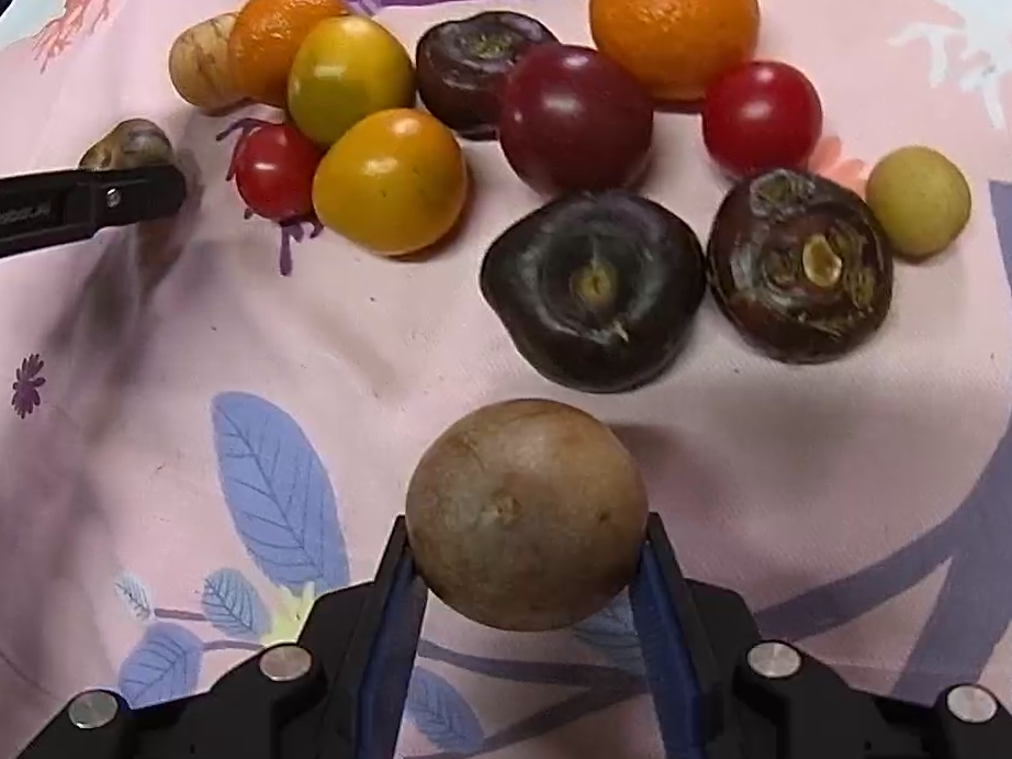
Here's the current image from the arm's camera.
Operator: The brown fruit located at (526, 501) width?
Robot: ~0.039 metres
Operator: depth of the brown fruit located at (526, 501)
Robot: ~0.100 metres
